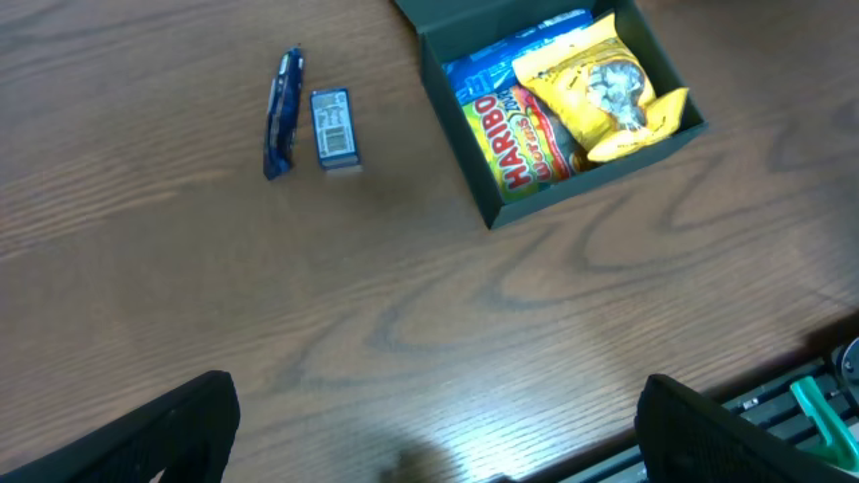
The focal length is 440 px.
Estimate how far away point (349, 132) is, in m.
0.43
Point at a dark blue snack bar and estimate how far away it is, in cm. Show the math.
Position in the image: (285, 95)
Edge pixels: (274, 177), (290, 50)
Size in pixels = √((290 − 274)² + (177 − 50)²) = 128 px
True size ≈ 13.5 cm
Distance = focal length × true size ÷ size in pixels = 440 × 13.5 ÷ 128 = 46.4 cm
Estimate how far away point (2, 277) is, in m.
0.43
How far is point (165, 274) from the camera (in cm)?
42.9
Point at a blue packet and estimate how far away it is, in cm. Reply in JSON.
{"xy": [478, 73], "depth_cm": 42.8}
